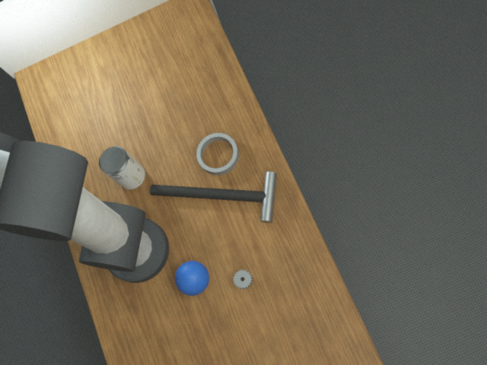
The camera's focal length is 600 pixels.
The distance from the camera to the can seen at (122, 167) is 126 cm.
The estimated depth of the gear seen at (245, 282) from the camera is 126 cm.
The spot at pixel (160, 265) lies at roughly 129 cm from the camera.
